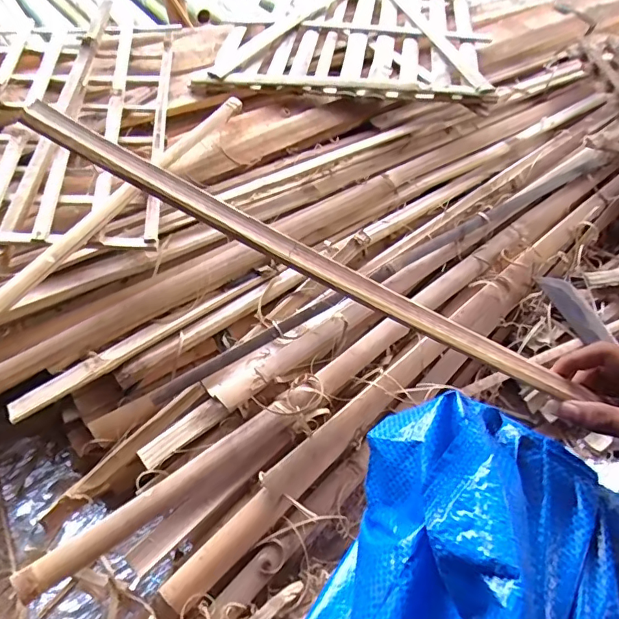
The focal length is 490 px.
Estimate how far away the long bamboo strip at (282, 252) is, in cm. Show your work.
Edge pixels: (25, 109), (565, 396)
Physical span ≈ 39.7 cm
Span in the image = √((565 - 25)² + (396 - 109)²) = 612 px
Depth = focal length × physical span / span in the image = 490 × 39.7 / 612 = 31.8 cm
